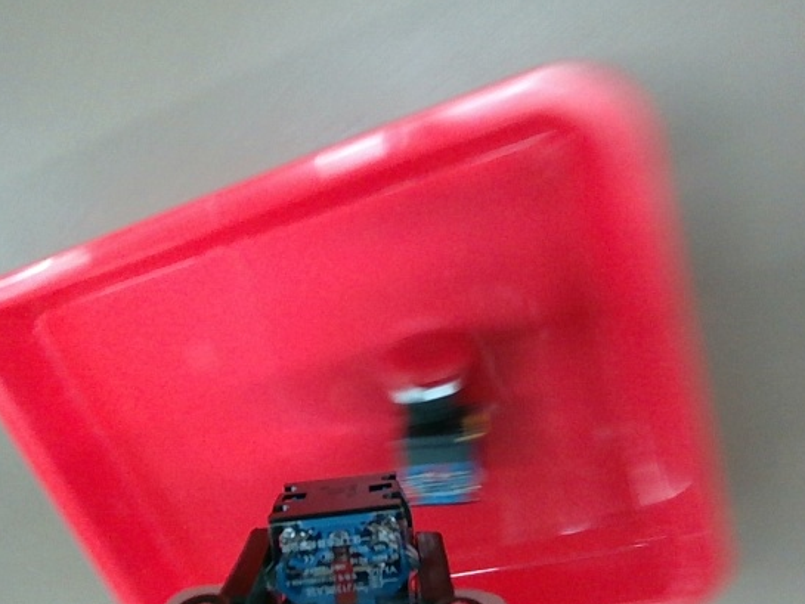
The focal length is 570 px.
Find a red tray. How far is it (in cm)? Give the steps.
Pixel: (200, 369)
Endpoints: (16, 447), (692, 328)
Size in pixels = sqrt((692 - 16)^2 + (447 - 328)^2) = 686 px
Physical size ≈ 34.7 cm
Distance from the camera = focal length * physical size / size in pixels = 570 * 34.7 / 686 = 28.8 cm
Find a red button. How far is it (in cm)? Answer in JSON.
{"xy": [433, 421], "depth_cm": 29.7}
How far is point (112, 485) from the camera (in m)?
0.338
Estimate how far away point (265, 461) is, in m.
0.325
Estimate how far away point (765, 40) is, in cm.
21.1
